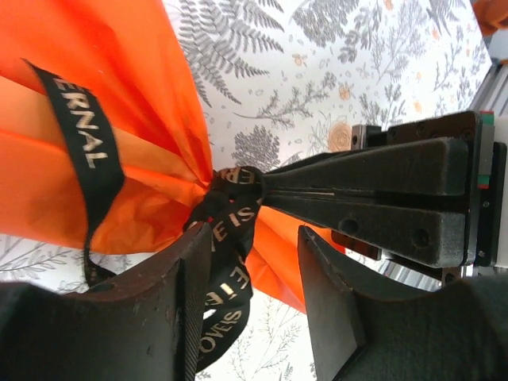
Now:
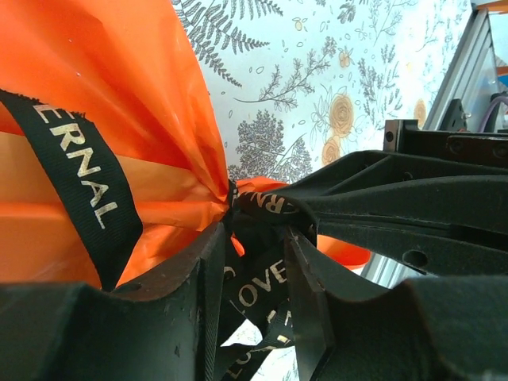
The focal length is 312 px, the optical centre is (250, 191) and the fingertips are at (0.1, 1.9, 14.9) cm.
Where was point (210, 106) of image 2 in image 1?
[199, 106]
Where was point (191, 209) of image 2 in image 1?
[174, 182]
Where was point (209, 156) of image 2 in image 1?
[195, 145]
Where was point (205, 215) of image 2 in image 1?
[187, 192]
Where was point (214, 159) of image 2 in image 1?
[200, 149]
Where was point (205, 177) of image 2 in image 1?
[190, 161]
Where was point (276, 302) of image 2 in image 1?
[226, 255]
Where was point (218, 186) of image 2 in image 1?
[203, 173]
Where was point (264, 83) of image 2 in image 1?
[262, 104]
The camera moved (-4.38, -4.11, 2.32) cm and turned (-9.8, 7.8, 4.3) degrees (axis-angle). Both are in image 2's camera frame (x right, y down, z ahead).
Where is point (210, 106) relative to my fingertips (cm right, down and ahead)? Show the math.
Same point in image 1: (199, 106)
Lens distortion: small
Without the rotation = (199, 106) rotated by (9.8, -7.8, -4.3) degrees = (140, 47)
Parallax in x = 140 - 210 = -70 px
Pixels from centre = 140 - 250 = -110 px
Depth = (focal length * move right - pixels from centre * move ahead) / parallax = (312 * (-4.38) - (-110) * 2.32) / (-70) = (-1366.56 - (-255.2)) / (-70) = -1111.36 / (-70) = 15.9 cm
Right of the camera = (x - centre x) * depth / focal length = (210 - 250) * 15.9 / 312 = -2.0 cm
Down from the camera = (y - centre y) * depth / focal length = (106 - 191) * 15.9 / 312 = -4.3 cm
From the fingertips = (right, down, depth) - fingertips = (-2.0, -4.3, 15.9) - (0.1, 1.9, 14.9) = (-2.1, -6.2, 1.0) cm
Between the fingers? no
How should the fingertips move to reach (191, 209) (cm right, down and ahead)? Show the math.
Same point in image 1: (174, 182)
Lens distortion: small
Without the rotation = (174, 182) rotated by (9.8, -7.8, -4.3) degrees = (123, 134)
Parallax in y = 134 - 209 = -75 px
Pixels from centre = 134 - 191 = -57 px
Depth = (focal length * move down - pixels from centre * move ahead) / parallax = (312 * (-4.11) - (-57) * 2.32) / (-75) = (-1282.32 - (-132.24)) / (-75) = -1150.08 / (-75) = 15.3 cm
Right of the camera = (x - centre x) * depth / focal length = (191 - 250) * 15.3 / 312 = -2.9 cm
Down from the camera = (y - centre y) * depth / focal length = (209 - 191) * 15.3 / 312 = 0.9 cm
From the fingertips = (right, down, depth) - fingertips = (-2.9, 0.9, 15.3) - (0.1, 1.9, 14.9) = (-3.0, -1.0, 0.4) cm
Between the fingers? maybe
